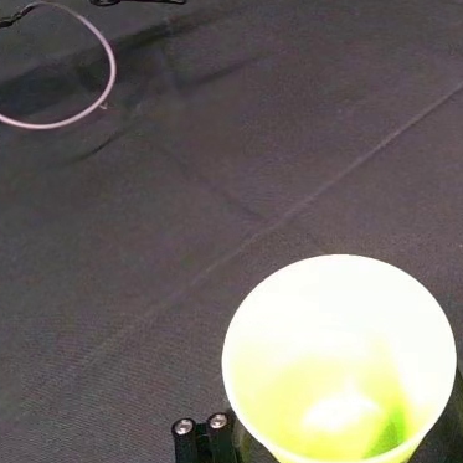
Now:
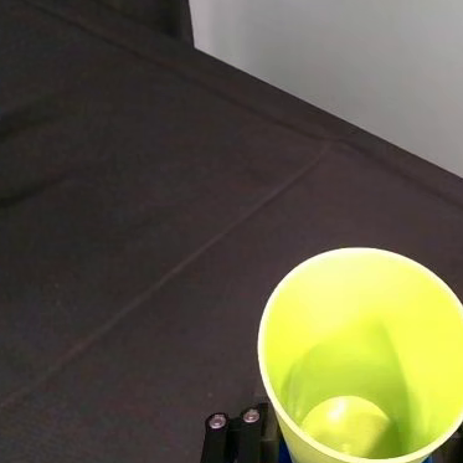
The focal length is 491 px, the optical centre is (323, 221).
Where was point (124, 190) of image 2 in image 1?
[325, 66]
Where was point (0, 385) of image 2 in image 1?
[239, 227]
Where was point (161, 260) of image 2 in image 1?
[378, 125]
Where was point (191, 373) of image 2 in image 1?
[436, 224]
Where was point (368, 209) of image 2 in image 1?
out of view
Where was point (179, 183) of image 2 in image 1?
[380, 60]
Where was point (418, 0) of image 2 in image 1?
out of view
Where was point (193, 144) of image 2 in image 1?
[386, 27]
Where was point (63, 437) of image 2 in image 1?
hidden
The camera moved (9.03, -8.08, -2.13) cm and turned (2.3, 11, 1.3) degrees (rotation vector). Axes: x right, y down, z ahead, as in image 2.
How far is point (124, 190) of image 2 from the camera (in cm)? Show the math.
In image 1: (325, 66)
Lens distortion: small
Without the rotation = (325, 66) rotated by (-2.3, -11, -1.3) degrees = (227, 86)
Disparity in y = 86 − 190 = -104 px
Pixels from centre = 86 − 221 = -135 px
Depth = (focal length × move down − pixels from centre × move ahead) ÷ disparity = (491 × (-8.08) − (-135) × (-2.13)) ÷ (-104) = (-3967.28 − 287.55) ÷ (-104) = -4254.83 ÷ (-104) = 40.9 cm
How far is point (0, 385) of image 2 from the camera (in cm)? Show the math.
In image 1: (239, 227)
Lens distortion: small
Without the rotation = (239, 227) rotated by (-2.3, -11, -1.3) degrees = (138, 251)
Disparity in x = 138 − 0 = 138 px
Pixels from centre = 138 − 323 = -185 px
Depth = (focal length × move right − pixels from centre × move ahead) ÷ disparity = (491 × 9.03 − (-185) × (-2.13)) ÷ 138 = (4433.73 − 394.05) ÷ 138 = 4039.68 ÷ 138 = 29.3 cm
